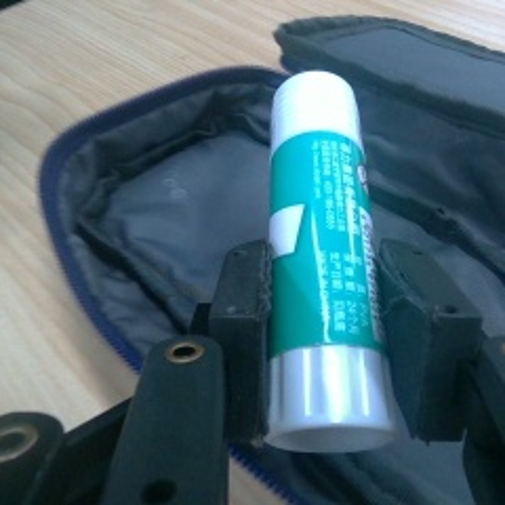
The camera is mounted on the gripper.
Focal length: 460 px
[INFO] the smooth cylindrical glue stick near (x=331, y=411) grasp width: 0.02m
[INFO] distance camera to the smooth cylindrical glue stick near (x=331, y=411): 0.07m
